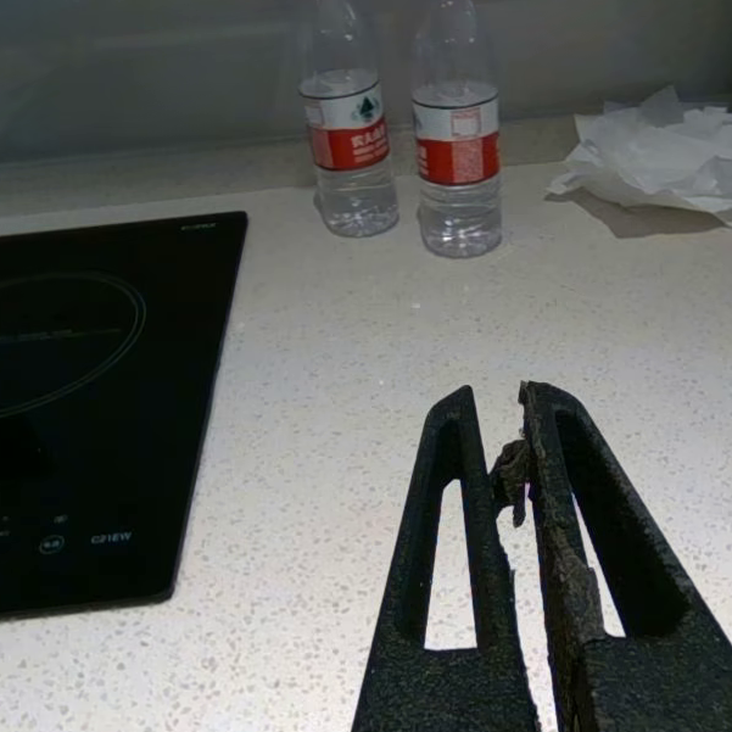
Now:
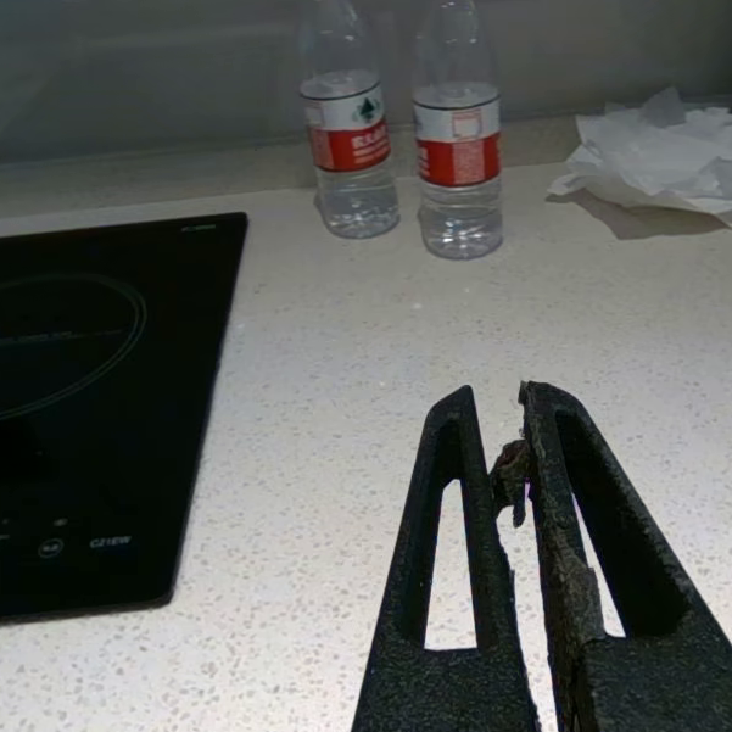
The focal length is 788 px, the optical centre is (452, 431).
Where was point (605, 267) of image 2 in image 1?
[604, 265]
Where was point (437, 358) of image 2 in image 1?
[436, 356]
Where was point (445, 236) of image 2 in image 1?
[444, 235]
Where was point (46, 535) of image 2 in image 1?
[47, 531]
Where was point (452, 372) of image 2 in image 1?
[451, 369]
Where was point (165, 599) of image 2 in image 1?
[165, 595]
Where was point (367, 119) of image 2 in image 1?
[366, 118]
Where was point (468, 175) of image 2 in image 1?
[467, 174]
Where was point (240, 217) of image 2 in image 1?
[240, 216]
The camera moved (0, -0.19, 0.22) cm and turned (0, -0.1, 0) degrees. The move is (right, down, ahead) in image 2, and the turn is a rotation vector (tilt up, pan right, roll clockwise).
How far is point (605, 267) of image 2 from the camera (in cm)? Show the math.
Same point in image 1: (604, 265)
Lens distortion: small
Corrected for the turn = (604, 265) rotated by (0, 0.1, 0) degrees = (605, 265)
Parallax in y = 265 − 267 = -2 px, too small to triangulate
Depth by eye ≈ 60.0 cm
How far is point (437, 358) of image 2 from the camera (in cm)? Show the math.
Same point in image 1: (436, 356)
Lens distortion: small
Corrected for the turn = (436, 356) rotated by (0, 0.1, 0) degrees = (437, 356)
Parallax in y = 356 − 358 = -2 px, too small to triangulate
Depth by eye ≈ 52.3 cm
